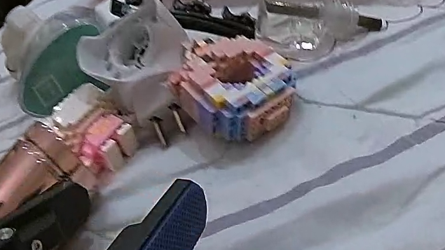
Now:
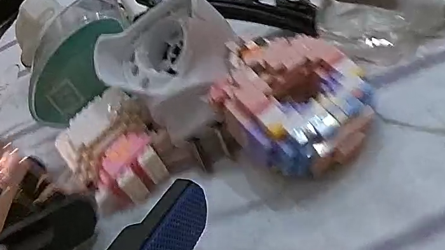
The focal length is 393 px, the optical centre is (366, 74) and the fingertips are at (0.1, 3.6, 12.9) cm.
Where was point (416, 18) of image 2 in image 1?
[334, 25]
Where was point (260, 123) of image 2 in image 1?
[207, 95]
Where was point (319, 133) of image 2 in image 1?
[251, 102]
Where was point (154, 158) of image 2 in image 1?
[129, 131]
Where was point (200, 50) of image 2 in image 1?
[162, 47]
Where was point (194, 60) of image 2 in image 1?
[157, 54]
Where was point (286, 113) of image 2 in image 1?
[227, 88]
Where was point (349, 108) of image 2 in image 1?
[275, 87]
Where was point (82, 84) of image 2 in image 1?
[63, 81]
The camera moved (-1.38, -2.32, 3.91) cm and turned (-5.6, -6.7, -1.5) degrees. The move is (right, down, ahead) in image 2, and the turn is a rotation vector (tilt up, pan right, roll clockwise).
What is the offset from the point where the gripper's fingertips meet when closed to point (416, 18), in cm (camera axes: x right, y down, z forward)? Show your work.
Same point in image 1: (334, 25)
Lens distortion: small
Without the rotation = (334, 25) rotated by (5.6, 6.7, 1.5) degrees = (382, -15)
Parallax in x = 382 - 416 = -34 px
Pixels from centre = 382 - 366 = 16 px
Depth = (focal length * move right - pixels from centre * move ahead) / parallax = (393 * (-1.38) - 16 * 3.91) / (-34) = (-542.34 - 62.56) / (-34) = -604.9 / (-34) = 17.8 cm
Right of the camera = (x - centre x) * depth / focal length = (416 - 366) * 17.8 / 393 = 2.3 cm
Down from the camera = (y - centre y) * depth / focal length = (18 - 74) * 17.8 / 393 = -2.5 cm
Offset = (right, down, depth) - fingertips = (2.3, -2.5, 17.8) - (0.1, 3.6, 12.9) = (2.2, -6.1, 4.9) cm
If I closed now, would that point be between the fingertips? no
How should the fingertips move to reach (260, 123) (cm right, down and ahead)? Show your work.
Same point in image 1: (207, 95)
Lens distortion: large, but it mostly cancels out here
Without the rotation = (207, 95) rotated by (5.6, 6.7, 1.5) degrees = (258, 53)
Parallax in y = 53 - 123 = -70 px
Pixels from centre = 53 - 74 = -21 px
Depth = (focal length * move down - pixels from centre * move ahead) / parallax = (393 * (-2.32) - (-21) * 3.91) / (-70) = (-911.76 - (-82.11)) / (-70) = -829.65 / (-70) = 11.9 cm
Right of the camera = (x - centre x) * depth / focal length = (260 - 366) * 11.9 / 393 = -3.2 cm
Down from the camera = (y - centre y) * depth / focal length = (123 - 74) * 11.9 / 393 = 1.5 cm
Offset = (right, down, depth) - fingertips = (-3.2, 1.5, 11.9) - (0.1, 3.6, 12.9) = (-3.3, -2.1, -1.0) cm
If I closed now, would that point be between the fingertips? no
